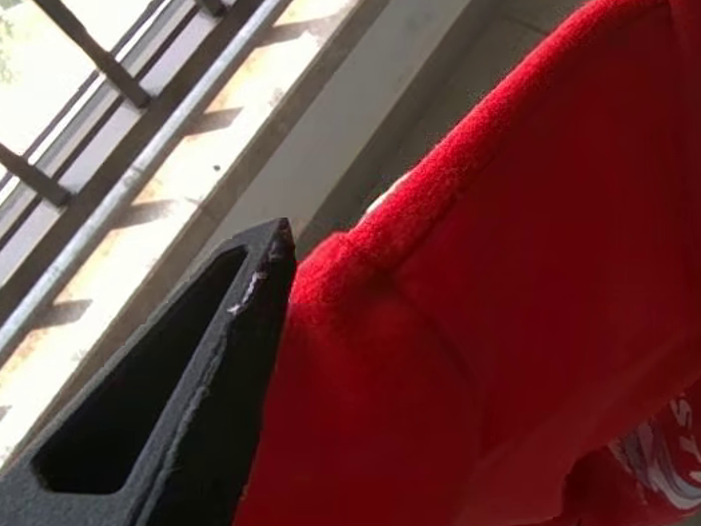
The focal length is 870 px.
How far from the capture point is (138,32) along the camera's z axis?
970mm

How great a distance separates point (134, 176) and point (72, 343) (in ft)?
0.596

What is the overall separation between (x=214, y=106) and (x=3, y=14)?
22.6 centimetres

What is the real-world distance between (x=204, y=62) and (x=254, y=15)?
8.2 cm

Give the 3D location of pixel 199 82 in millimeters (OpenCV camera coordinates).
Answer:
(-156, -194, 978)

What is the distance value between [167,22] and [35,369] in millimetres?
381

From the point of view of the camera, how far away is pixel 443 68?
1.213 metres

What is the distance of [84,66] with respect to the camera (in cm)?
91.9

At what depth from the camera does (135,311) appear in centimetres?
93.0

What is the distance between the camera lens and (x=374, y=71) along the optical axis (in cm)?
108.2

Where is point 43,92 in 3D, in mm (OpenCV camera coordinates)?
(-289, -164, 904)

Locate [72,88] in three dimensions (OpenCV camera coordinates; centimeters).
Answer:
(-27.0, -17.3, 93.1)

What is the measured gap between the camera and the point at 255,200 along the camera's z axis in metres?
1.010

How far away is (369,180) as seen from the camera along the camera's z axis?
3.966ft

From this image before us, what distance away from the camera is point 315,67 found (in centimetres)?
98.1

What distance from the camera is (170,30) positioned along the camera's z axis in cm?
96.8
